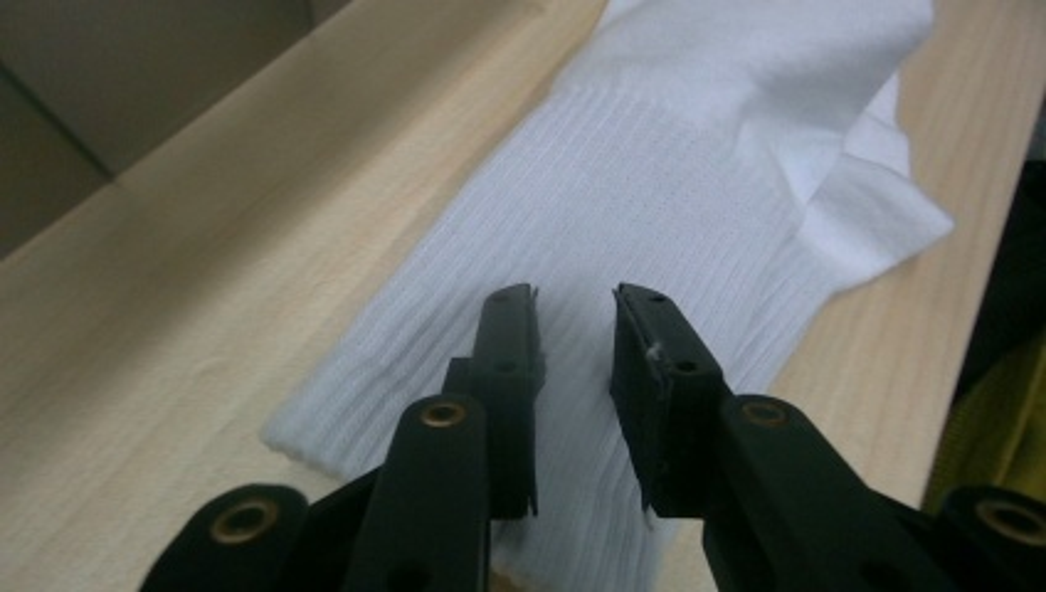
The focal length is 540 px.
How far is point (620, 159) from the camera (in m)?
0.12
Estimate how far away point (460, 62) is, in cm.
14.2
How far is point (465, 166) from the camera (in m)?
0.13
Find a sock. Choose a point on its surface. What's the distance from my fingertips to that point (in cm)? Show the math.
Where the fingertips would meet: at (571, 327), depth ~ 11.2 cm
Sock: at (689, 173), depth ~ 11.9 cm
Ahead = object depth - fingertip depth = 11.9 - 11.2 = 0.7 cm
Right of the fingertips ~ 2.7 cm
Down from the fingertips ~ -3.4 cm
Straight-line distance = sqrt(ahead**2 + right**2 + down**2) = sqrt(0.7**2 + 2.7**2 + (-3.4)**2) = 4.4 cm
